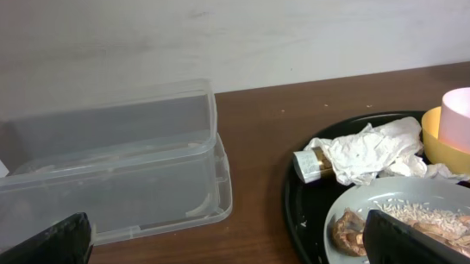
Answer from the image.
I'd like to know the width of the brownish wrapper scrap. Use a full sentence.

The span of the brownish wrapper scrap from edge to edge is 1.5in.

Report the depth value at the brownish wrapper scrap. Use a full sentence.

Looking through the camera, the brownish wrapper scrap is about 13.0in away.

